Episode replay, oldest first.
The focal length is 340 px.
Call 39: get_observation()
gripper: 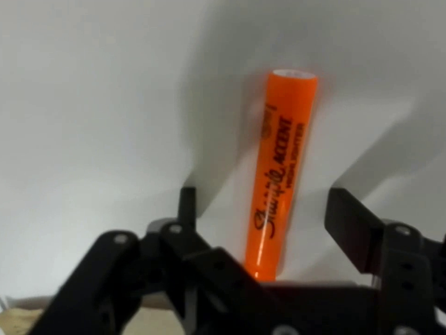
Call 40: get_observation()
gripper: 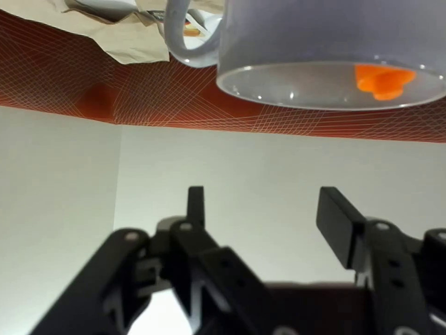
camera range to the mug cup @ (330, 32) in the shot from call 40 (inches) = 4.5
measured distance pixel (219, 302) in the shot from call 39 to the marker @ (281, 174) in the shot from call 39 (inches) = 2.9
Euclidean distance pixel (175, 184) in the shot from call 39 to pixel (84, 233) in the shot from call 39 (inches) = 2.1
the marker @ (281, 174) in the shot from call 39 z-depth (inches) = 5.7
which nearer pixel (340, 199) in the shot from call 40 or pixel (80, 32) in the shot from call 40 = pixel (340, 199) in the shot from call 40
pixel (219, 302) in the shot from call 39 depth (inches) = 3.3
